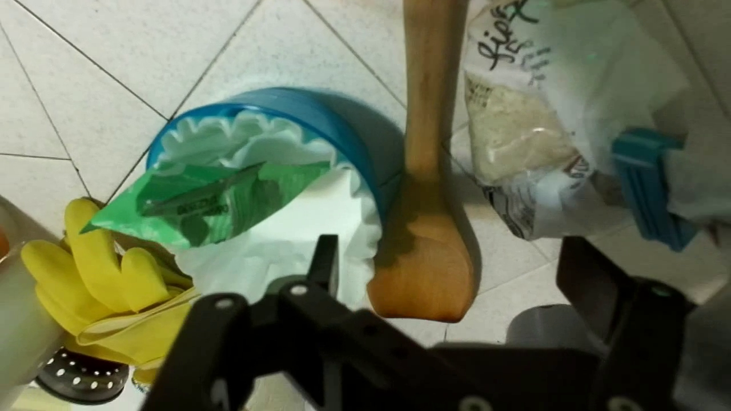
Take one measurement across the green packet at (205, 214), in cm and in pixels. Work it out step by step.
Actual size ≈ 3.2 cm
Edge pixels: (205, 166), (205, 244)
Apparent size = 244 − 166 = 78 px
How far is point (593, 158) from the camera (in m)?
0.136
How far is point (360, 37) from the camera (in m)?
0.194
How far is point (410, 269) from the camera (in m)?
0.266
